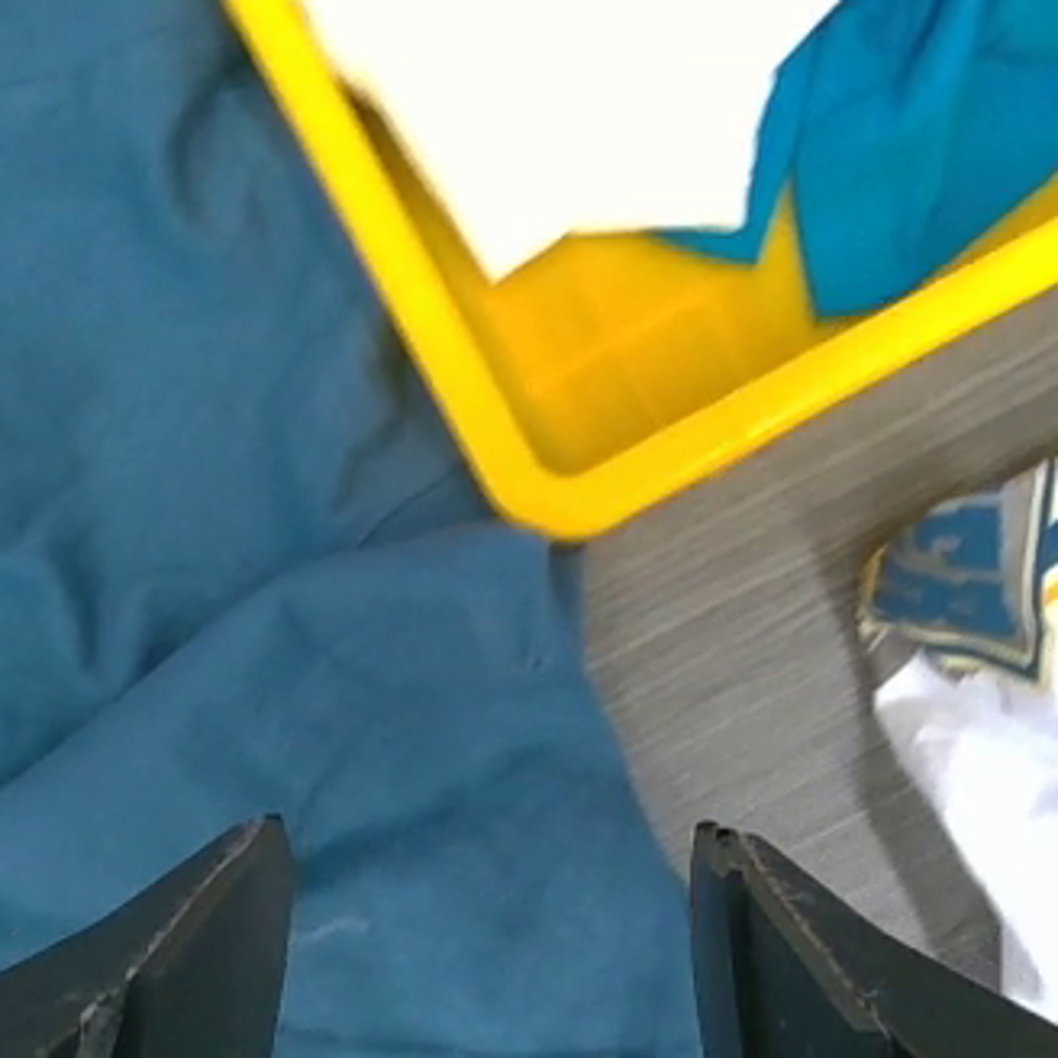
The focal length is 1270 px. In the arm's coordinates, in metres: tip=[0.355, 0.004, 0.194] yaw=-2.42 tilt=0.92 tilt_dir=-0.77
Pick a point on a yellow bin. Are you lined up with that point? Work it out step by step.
Yellow bin: pixel (598, 379)
Spot straight below the gripper: (572, 804)
Error right in the picture ≈ 0.007 m
Error up in the picture ≈ 0.109 m
Picture right, in the arm's axes = (cos(yaw), sin(yaw)) = (cos(-2.42), sin(-2.42)) = (-0.751, -0.661)
Picture up, in the arm's axes = (-sin(yaw), cos(yaw)) = (0.661, -0.751)
Move = error right × picture right + error up × picture up = 0.007 × (-0.751, -0.661) + 0.109 × (0.661, -0.751) = (0.067, -0.086) m
New position = tip + move = (0.355, 0.004) + (0.067, -0.086) = (0.422, -0.082) m
Length of the move = √(0.067² + (-0.086)²) = 0.109 m
Lined up (within 0.02 m)? 0.109 ≥ 0.02, so no
